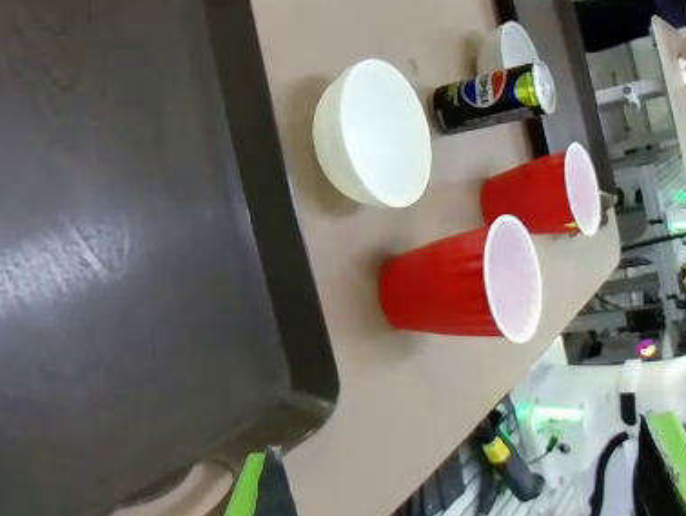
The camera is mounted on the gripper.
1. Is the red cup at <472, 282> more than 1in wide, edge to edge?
Yes
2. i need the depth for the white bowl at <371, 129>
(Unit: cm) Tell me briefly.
The white bowl at <371, 129> is at a depth of 47.2cm.
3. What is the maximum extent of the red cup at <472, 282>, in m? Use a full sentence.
In the real world, the longest dimension of the red cup at <472, 282> is about 0.130m.
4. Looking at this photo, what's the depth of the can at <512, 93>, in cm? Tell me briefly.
The can at <512, 93> appears at a camera distance of 59.2cm.
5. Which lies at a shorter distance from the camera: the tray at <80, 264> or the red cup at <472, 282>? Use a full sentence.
The tray at <80, 264> and the red cup at <472, 282> differ in depth, and the closer of them is the tray.
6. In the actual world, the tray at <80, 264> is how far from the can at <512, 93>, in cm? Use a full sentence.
The actual distance between the tray at <80, 264> and the can at <512, 93> is close to 40.6cm.
